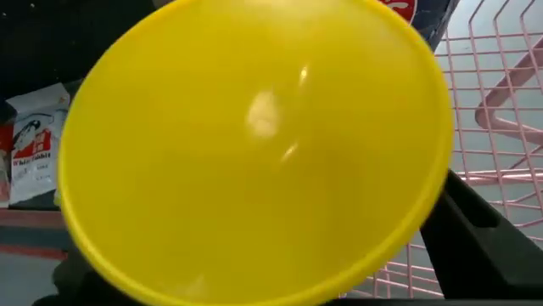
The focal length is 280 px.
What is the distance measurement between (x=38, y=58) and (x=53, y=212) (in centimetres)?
32.6

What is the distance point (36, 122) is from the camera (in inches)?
20.87

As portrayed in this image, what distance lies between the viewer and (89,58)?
555 mm

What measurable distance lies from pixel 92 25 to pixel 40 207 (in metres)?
0.34

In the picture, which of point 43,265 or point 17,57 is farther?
point 43,265

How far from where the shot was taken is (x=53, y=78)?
0.63 m

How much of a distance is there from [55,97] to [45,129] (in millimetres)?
70

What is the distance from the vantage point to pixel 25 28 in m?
0.50

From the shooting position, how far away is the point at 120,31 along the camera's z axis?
48.1 cm

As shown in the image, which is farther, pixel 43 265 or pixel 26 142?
pixel 43 265

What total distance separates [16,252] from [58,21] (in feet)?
3.33

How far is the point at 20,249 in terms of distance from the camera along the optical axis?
1.02 meters

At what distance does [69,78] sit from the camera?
621mm

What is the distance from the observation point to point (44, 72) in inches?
24.16

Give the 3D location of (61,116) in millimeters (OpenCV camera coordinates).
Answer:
(-386, -68, 519)

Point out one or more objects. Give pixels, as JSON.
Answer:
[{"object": "yellow lid", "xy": [254, 144]}]

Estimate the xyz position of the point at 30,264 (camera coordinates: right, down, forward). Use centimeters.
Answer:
(-88.9, 41.8, 104.2)
